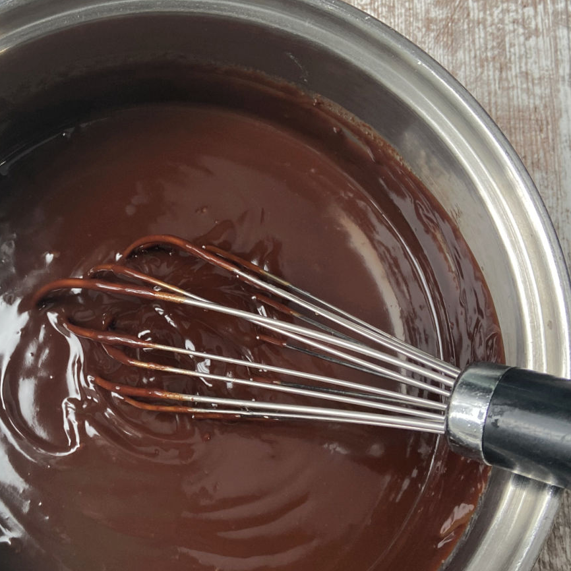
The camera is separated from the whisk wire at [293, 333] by 24.7 centimetres.
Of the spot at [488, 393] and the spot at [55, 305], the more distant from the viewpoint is the spot at [55, 305].
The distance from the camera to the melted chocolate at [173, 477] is 27.4 centimetres.
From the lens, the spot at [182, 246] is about 27.3 centimetres away.
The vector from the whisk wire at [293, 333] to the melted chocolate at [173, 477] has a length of 5.5 centimetres.
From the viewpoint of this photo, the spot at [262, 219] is 28.1 centimetres away.
